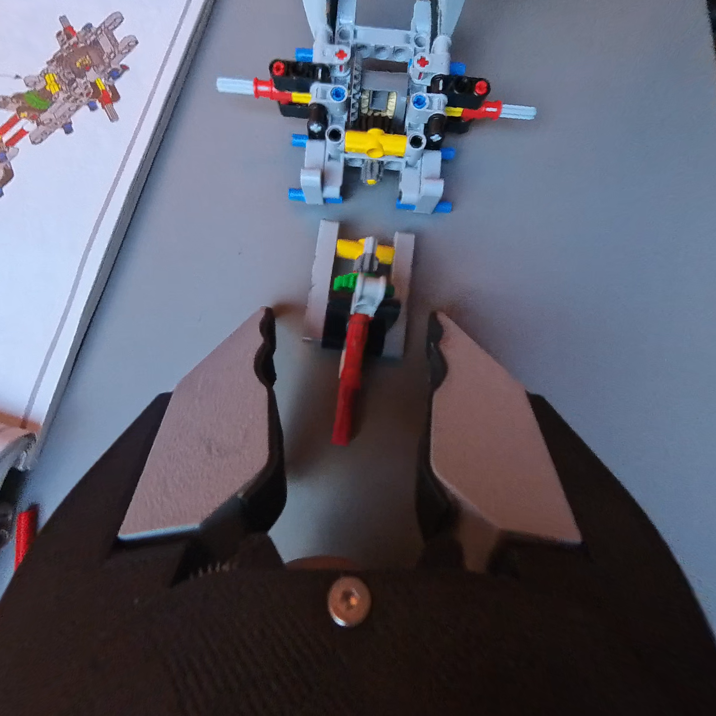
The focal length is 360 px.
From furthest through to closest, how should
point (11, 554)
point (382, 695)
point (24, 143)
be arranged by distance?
point (24, 143) > point (11, 554) > point (382, 695)

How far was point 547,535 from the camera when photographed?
63mm

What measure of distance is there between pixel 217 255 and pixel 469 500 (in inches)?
5.56

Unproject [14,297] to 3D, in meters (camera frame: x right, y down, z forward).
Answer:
(-0.143, -0.025, 0.149)

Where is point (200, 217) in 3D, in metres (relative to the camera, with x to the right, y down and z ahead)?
(-0.071, -0.064, 0.161)

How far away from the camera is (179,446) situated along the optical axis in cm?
7.7

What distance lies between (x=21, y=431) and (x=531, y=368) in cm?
20.0

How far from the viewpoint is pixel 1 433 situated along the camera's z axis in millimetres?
133

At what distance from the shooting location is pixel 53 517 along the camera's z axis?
2.51 inches

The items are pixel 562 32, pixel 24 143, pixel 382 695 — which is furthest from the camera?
pixel 562 32

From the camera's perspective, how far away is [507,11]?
19.0cm

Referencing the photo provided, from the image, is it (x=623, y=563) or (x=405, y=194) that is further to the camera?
(x=405, y=194)

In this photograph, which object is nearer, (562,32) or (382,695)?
(382,695)

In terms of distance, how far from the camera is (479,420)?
0.278 feet

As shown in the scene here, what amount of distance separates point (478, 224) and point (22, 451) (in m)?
0.21

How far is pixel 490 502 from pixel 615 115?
8.31 inches

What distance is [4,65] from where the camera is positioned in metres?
0.17

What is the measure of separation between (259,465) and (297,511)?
74 millimetres

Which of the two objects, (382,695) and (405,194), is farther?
(405,194)

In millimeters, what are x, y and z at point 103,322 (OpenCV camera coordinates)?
(-108, -15, 152)

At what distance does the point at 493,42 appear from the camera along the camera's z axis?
0.609ft

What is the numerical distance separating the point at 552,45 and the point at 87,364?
273 millimetres

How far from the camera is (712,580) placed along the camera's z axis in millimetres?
137
